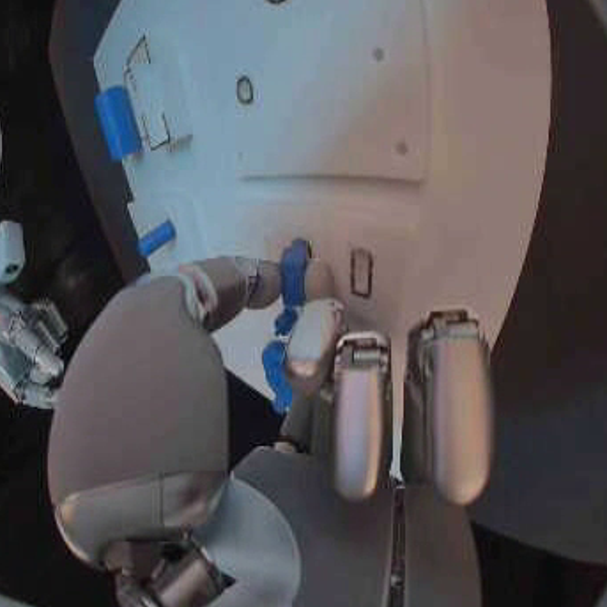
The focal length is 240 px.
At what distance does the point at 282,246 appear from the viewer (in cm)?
15.1

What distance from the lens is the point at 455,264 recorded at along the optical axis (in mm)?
100

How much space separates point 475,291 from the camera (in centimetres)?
10.0

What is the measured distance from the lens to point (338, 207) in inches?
4.69

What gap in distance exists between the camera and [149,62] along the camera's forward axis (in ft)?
0.384

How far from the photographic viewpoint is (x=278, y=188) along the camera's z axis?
13.2 cm

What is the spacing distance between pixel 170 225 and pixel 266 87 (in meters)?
0.163

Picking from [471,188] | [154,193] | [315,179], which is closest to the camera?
[471,188]

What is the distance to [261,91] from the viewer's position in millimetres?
104

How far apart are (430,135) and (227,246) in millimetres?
151

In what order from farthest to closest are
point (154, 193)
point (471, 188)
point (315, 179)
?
point (154, 193) → point (315, 179) → point (471, 188)

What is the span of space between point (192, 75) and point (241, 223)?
0.091m

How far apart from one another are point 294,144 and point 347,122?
0.095ft

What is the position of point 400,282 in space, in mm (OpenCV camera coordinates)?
(50, -9, 120)

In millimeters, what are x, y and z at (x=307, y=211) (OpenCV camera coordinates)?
(2, -40, 129)

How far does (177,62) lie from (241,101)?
2.62 inches

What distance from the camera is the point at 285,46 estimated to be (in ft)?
0.283

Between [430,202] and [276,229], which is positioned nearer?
[430,202]

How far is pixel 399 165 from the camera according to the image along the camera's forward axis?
91 millimetres

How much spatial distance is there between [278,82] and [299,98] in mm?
13

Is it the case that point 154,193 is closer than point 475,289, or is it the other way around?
point 475,289

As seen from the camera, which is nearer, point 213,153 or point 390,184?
point 390,184

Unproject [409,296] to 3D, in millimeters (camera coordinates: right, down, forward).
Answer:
(55, -3, 121)
